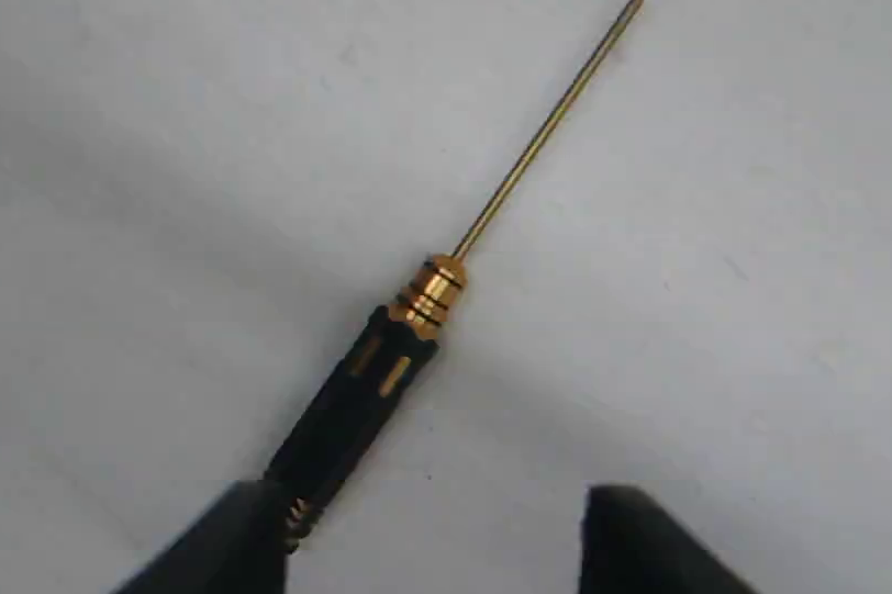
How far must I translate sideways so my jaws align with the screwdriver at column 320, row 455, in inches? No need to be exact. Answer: left: 1 inch
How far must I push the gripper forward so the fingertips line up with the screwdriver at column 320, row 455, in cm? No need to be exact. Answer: roughly 12 centimetres
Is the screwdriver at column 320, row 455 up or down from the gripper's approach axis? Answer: down
